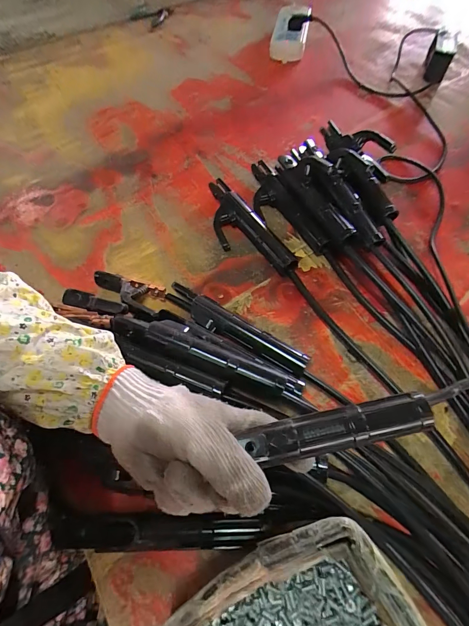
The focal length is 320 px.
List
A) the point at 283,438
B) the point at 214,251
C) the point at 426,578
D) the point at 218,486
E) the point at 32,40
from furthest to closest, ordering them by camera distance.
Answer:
the point at 32,40 > the point at 214,251 > the point at 426,578 > the point at 283,438 > the point at 218,486

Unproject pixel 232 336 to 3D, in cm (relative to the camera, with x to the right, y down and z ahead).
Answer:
(-0.3, 2.7, 37.0)

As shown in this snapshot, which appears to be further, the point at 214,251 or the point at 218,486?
the point at 214,251

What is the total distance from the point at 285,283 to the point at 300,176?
0.17 meters

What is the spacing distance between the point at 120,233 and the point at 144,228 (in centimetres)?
3.7

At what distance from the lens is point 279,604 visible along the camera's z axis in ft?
0.85

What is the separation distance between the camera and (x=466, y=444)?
32.9 centimetres

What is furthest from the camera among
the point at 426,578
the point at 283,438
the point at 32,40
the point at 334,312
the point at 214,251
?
the point at 32,40

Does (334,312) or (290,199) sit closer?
(334,312)

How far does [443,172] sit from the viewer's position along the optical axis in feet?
1.75

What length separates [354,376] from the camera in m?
0.37

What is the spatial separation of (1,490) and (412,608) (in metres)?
0.30

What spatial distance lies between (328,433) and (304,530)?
0.08m

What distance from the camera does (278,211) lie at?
0.48 m

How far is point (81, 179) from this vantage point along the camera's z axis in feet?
1.78

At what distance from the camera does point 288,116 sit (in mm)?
611

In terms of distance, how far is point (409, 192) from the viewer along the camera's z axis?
0.51 m

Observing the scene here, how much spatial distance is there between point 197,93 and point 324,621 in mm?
838

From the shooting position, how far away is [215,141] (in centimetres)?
59.3

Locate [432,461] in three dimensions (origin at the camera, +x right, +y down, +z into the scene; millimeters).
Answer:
(201, 151, 322)

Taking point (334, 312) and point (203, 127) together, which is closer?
point (334, 312)

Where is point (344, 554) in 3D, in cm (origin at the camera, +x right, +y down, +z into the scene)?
(8.7, 19.1, 25.1)

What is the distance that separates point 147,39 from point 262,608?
113.2 cm
